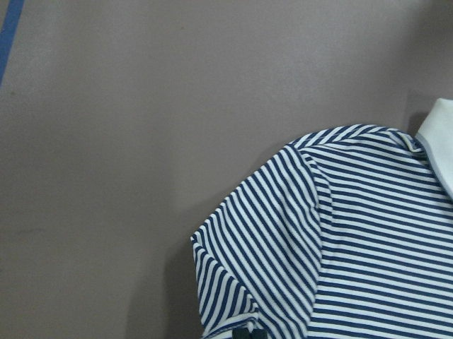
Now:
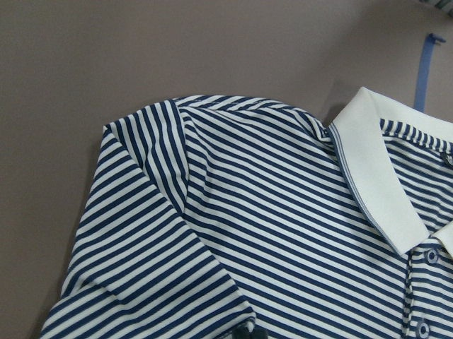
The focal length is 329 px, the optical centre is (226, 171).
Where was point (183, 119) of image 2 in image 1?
[306, 159]
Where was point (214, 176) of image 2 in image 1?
[336, 200]
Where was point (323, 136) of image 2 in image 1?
[414, 148]
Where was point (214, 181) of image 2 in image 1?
[337, 204]
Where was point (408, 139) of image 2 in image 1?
out of view
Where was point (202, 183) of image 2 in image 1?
[330, 209]
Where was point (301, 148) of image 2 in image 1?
[398, 161]
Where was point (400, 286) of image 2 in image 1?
out of view
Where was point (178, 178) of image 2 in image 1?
[312, 208]
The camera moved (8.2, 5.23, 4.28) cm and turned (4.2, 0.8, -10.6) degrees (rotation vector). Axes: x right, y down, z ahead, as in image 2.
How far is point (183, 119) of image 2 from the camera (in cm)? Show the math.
Same point in image 1: (306, 159)
Lens distortion: small
Without the rotation = (306, 159) rotated by (-4.2, -0.8, 10.6) degrees = (300, 197)
Disparity in x = 300 - 183 = 117 px
Pixels from centre = 300 - 226 = 74 px
Depth = (focal length × move right - pixels from centre × move ahead) / disparity = (329 × 8.2 - 74 × 4.28) / 117 = (2697.8 - 316.72) / 117 = 2381.08 / 117 = 20.4 cm
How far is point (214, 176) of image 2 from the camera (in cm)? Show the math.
Same point in image 1: (336, 200)
Lens distortion: small
Without the rotation = (336, 200) rotated by (-4.2, -0.8, 10.6) degrees = (323, 244)
Disparity in x = 323 - 214 = 109 px
Pixels from centre = 323 - 226 = 97 px
Depth = (focal length × move right - pixels from centre × move ahead) / disparity = (329 × 8.2 - 97 × 4.28) / 109 = (2697.8 - 415.16) / 109 = 2282.64 / 109 = 20.9 cm
